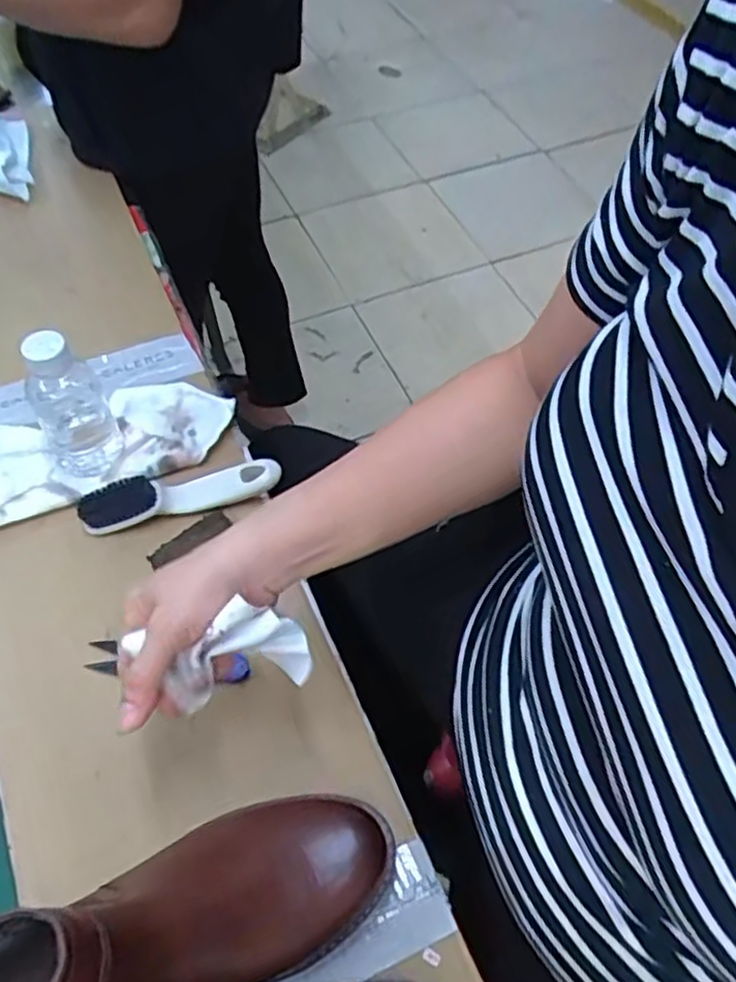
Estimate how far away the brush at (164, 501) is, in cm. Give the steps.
Edges: (77, 516), (280, 468)
True size across the view ≈ 17.4 cm
Size in the image = √((280 − 77)² + (516 − 468)²) = 209 px
Focal length ≈ 730 px
Distance from the camera = focal length × true size ÷ size in the image = 730 × 17.4 ÷ 209 = 60.8 cm
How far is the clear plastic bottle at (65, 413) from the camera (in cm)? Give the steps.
Edges: (38, 330), (100, 479)
True size across the view ≈ 13.1 cm
Size in the image = √((100 − 38)² + (479 − 330)²) = 161 px
Distance from the camera = focal length × true size ÷ size in the image = 730 × 13.1 ÷ 161 = 59.4 cm
